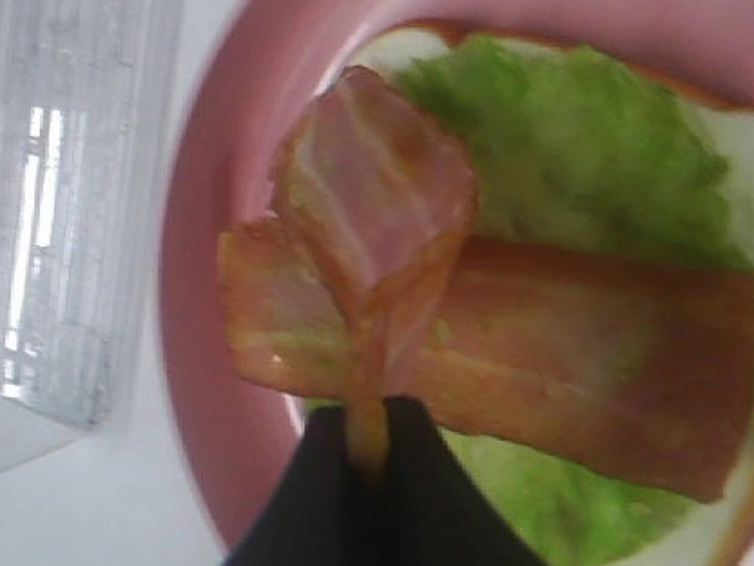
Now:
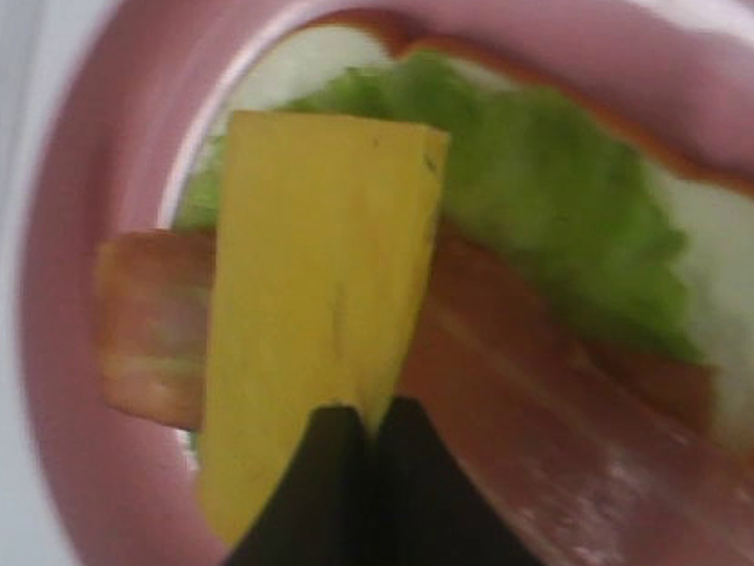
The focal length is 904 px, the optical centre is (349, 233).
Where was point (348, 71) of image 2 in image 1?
[413, 59]
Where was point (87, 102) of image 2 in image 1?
[207, 125]
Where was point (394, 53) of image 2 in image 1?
[452, 43]
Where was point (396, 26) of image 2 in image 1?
[457, 23]
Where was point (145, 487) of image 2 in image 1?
[275, 468]
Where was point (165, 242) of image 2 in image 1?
[272, 228]
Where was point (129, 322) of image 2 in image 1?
[247, 303]
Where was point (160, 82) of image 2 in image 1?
[266, 104]
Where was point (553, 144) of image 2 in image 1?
[596, 95]
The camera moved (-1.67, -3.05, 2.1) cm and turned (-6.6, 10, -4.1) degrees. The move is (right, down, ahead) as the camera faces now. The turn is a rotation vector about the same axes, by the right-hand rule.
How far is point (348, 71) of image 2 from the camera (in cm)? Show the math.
Same point in image 1: (413, 59)
Lens distortion: small
Without the rotation = (413, 59) rotated by (6.6, -10, 4.1) degrees = (271, -53)
Disparity in y = -53 - 71 = -124 px
Pixels from centre = -53 - 233 = -286 px
Depth = (focal length × move down - pixels from centre × move ahead) / disparity = (904 × (-3.05) - (-286) × 2.1) / (-124) = (-2757.2 - (-600.6)) / (-124) = -2156.6 / (-124) = 17.4 cm
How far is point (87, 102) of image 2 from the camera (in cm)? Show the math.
Same point in image 1: (207, 125)
Lens distortion: small
Without the rotation = (207, 125) rotated by (6.6, -10, 4.1) degrees = (47, -7)
Disparity in y = -7 - 102 = -109 px
Pixels from centre = -7 - 233 = -240 px
Depth = (focal length × move down - pixels from centre × move ahead) / disparity = (904 × (-3.05) - (-240) × 2.1) / (-109) = (-2757.2 - (-504)) / (-109) = -2253.2 / (-109) = 20.7 cm
